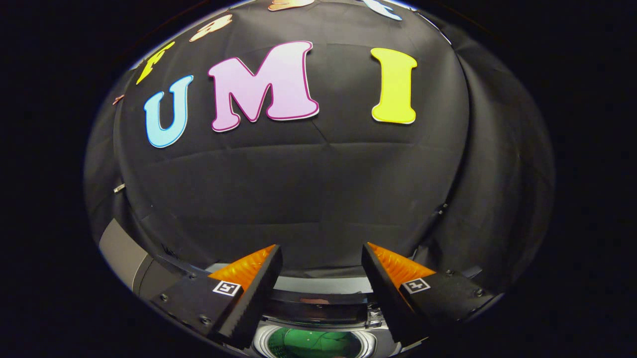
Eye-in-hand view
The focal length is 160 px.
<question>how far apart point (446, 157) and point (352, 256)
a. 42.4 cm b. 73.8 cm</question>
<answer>b. 73.8 cm</answer>
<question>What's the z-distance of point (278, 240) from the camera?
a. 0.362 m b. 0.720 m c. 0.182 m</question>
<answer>b. 0.720 m</answer>
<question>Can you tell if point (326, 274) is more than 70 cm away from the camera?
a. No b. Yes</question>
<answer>b. Yes</answer>
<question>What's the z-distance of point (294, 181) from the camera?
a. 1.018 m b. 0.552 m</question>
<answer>b. 0.552 m</answer>
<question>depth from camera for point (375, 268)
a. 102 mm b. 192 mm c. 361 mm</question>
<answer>a. 102 mm</answer>
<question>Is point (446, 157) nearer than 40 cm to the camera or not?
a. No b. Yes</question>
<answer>a. No</answer>
